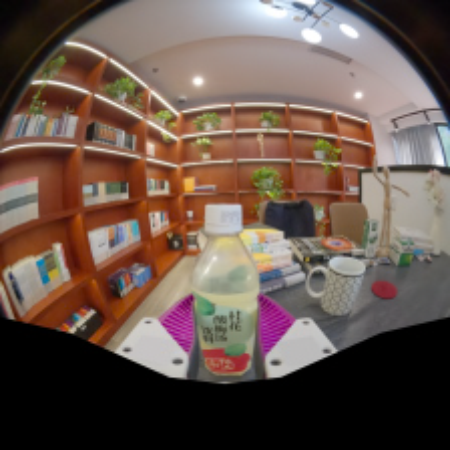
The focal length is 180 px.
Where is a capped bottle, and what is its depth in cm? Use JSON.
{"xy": [226, 298], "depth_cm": 10.4}
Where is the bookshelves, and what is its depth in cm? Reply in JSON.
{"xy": [91, 161], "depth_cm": 109.0}
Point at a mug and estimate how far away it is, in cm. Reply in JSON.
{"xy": [340, 284], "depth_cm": 23.6}
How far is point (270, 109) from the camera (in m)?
2.19
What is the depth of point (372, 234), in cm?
43.0
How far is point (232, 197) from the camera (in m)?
2.57
